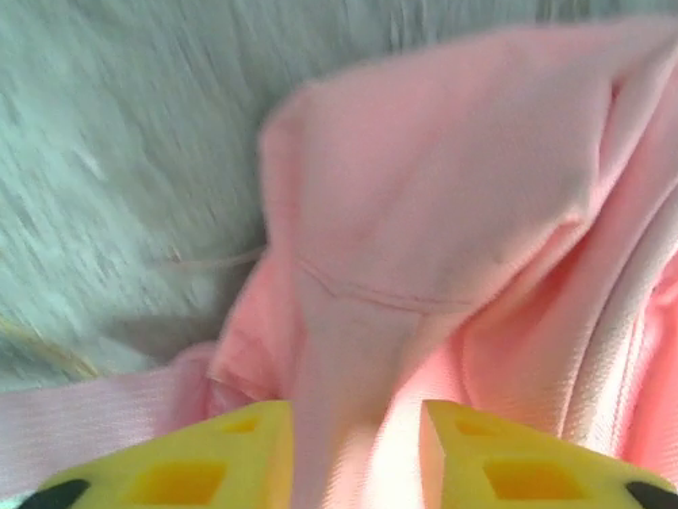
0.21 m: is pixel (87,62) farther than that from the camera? No.
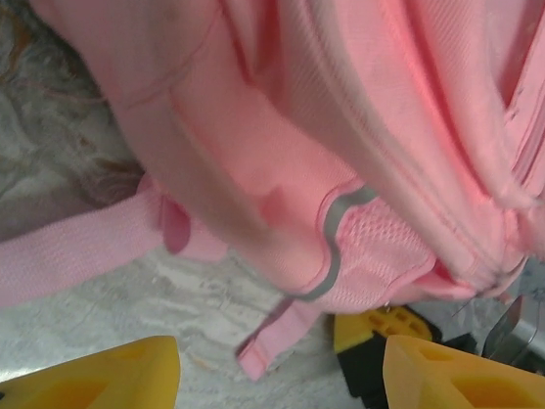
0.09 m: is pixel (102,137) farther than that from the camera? Yes.
